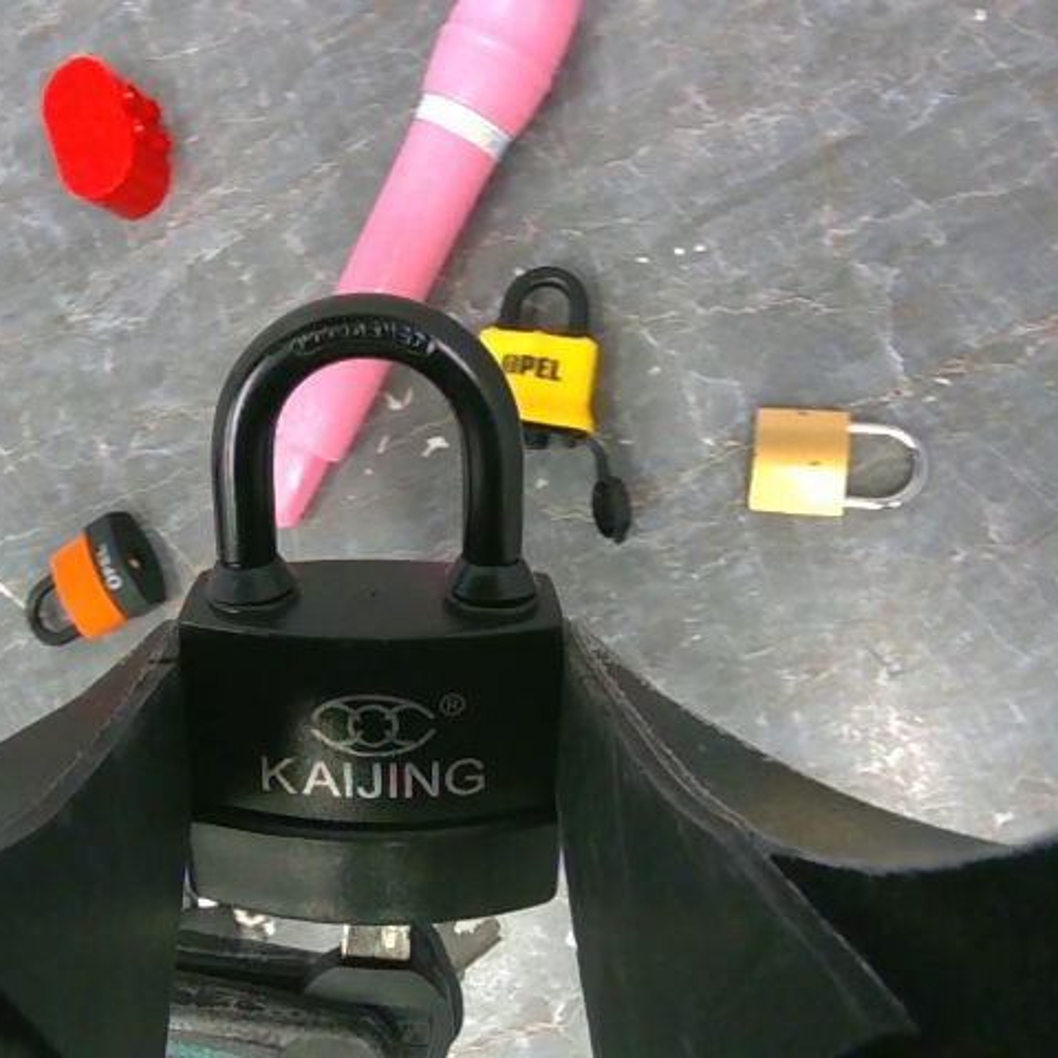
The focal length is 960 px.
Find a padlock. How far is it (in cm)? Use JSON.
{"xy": [369, 666], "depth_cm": 12.6}
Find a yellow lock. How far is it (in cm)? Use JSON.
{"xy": [803, 439], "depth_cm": 33.1}
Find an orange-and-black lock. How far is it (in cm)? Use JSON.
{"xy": [102, 585], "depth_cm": 41.6}
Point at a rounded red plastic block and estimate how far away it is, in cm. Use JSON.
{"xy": [109, 142], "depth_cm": 40.2}
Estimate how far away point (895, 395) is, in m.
0.333
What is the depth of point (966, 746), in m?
0.327
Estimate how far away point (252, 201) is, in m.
0.416
